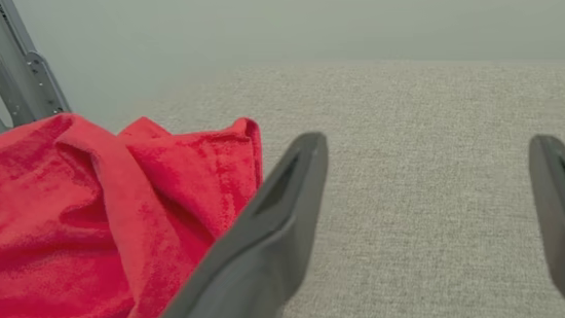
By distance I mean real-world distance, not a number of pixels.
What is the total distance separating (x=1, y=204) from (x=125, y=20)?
65.3 centimetres

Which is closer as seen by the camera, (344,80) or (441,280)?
(441,280)

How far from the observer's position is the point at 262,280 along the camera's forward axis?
79 mm

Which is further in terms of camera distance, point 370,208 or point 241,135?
point 370,208

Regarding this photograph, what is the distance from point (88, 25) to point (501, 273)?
2.734 feet

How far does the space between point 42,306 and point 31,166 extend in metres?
0.064

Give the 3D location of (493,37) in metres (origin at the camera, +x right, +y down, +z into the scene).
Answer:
(0.291, -0.170, 0.653)

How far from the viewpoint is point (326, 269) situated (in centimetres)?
24.0

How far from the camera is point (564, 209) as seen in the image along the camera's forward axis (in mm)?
77

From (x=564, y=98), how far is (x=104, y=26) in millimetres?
761

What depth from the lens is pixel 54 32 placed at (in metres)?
0.924

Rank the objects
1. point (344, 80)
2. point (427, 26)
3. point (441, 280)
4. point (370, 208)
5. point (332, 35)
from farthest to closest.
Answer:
point (332, 35), point (427, 26), point (344, 80), point (370, 208), point (441, 280)

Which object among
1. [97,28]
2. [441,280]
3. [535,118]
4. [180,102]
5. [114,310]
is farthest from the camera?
[97,28]

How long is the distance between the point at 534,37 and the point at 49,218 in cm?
61.4

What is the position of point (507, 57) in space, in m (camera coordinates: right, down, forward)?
(0.318, -0.145, 0.663)

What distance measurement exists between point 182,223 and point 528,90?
0.796 feet

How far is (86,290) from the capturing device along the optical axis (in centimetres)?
24.8

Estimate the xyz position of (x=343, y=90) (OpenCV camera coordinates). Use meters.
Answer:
(0.046, -0.053, 0.385)

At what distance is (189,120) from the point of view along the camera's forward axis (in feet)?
1.313

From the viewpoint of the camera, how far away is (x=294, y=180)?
0.093 meters

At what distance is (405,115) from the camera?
330 millimetres

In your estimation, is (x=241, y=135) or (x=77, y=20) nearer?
(x=241, y=135)

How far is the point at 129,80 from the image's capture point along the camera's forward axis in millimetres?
934
